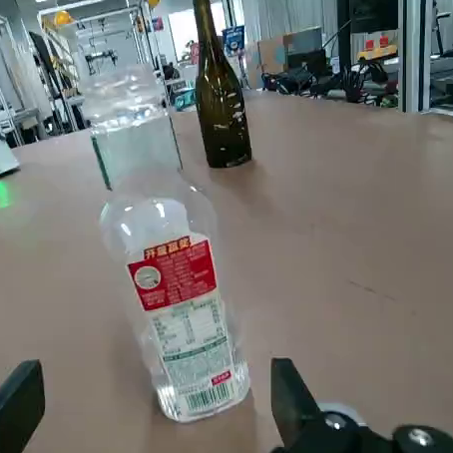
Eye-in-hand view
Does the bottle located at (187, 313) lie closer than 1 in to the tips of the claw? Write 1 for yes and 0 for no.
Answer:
0
